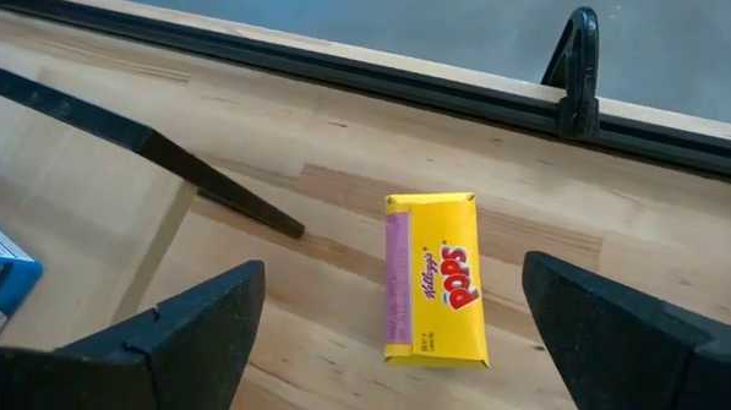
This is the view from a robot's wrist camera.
### Break down the path from the hand to the clamp into its three gripper-frame parts.
[a] 14.2 cm right, 4.8 cm down and 18.7 cm forward [b] 14.2 cm left, 4.8 cm down and 18.7 cm forward [c] 14.2 cm right, 4.8 cm up and 18.7 cm forward [d] 14.2 cm left, 4.8 cm up and 18.7 cm forward
[c] 14.2 cm right, 4.8 cm up and 18.7 cm forward

### Break down the path from the hand to the yellow box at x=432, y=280 into its three gripper-frame parts.
[a] 2.2 cm right, 3.3 cm up and 4.6 cm forward [b] 2.2 cm left, 3.3 cm up and 4.6 cm forward [c] 2.2 cm right, 3.3 cm down and 4.6 cm forward [d] 2.2 cm left, 3.3 cm down and 4.6 cm forward
[c] 2.2 cm right, 3.3 cm down and 4.6 cm forward

